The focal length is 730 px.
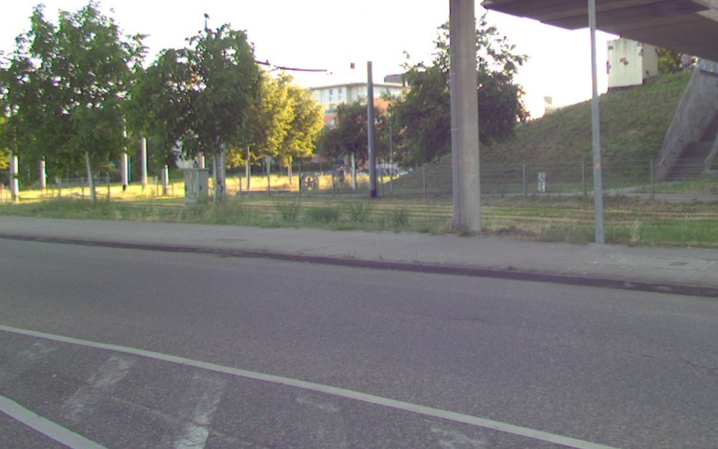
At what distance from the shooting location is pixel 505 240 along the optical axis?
13.9 meters

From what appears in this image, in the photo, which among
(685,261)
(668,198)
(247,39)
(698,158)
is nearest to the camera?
(685,261)

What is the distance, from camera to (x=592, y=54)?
12.6m

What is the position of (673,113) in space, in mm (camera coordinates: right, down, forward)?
(17231, -5852, 38220)

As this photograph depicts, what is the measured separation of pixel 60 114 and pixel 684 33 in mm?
23950

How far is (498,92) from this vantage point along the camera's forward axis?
3102cm

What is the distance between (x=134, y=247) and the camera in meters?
16.1

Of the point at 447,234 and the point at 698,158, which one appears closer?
the point at 447,234

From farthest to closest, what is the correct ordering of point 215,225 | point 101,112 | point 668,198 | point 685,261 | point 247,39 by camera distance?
1. point 101,112
2. point 668,198
3. point 247,39
4. point 215,225
5. point 685,261

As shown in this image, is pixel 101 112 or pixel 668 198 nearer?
pixel 668 198

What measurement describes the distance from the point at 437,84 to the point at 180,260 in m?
21.6

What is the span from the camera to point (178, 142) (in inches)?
946

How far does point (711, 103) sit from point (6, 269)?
3995 centimetres

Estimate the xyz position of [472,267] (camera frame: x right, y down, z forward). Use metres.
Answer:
(1.73, 0.62, 10.89)

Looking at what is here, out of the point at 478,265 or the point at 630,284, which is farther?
the point at 478,265

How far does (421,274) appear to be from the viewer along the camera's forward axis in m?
11.0

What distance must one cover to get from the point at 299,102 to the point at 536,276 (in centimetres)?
5048

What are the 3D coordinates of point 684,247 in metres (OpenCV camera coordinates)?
(5.46, 0.37, 11.89)

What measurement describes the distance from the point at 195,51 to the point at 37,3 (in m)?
8.80

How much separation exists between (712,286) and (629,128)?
3319 centimetres

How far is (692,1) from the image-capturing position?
64.9ft

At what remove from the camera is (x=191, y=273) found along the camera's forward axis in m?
11.6

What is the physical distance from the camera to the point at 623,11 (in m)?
20.9
